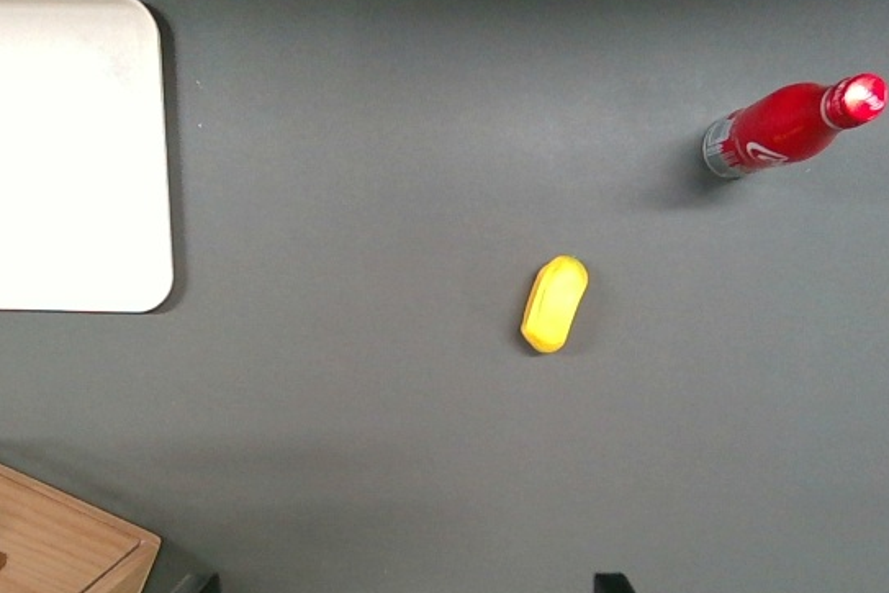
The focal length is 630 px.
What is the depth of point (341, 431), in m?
0.59
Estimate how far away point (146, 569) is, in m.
0.60
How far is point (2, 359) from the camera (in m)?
0.59
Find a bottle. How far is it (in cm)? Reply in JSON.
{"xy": [789, 123], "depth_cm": 40.9}
